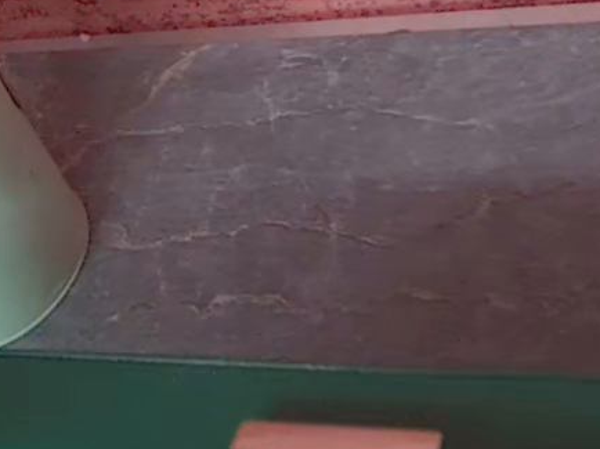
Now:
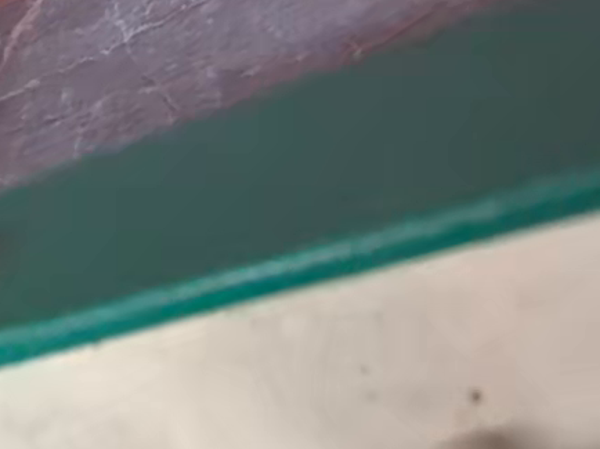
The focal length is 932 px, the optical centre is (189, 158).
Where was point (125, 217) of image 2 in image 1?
[579, 446]
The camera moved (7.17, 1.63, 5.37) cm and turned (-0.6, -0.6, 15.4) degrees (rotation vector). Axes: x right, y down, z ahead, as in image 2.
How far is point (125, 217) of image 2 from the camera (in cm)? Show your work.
Match in image 1: (579, 446)
Lens distortion: small, but non-square pixels can throw off triangulation
Depth by eye ≈ 8.1 cm
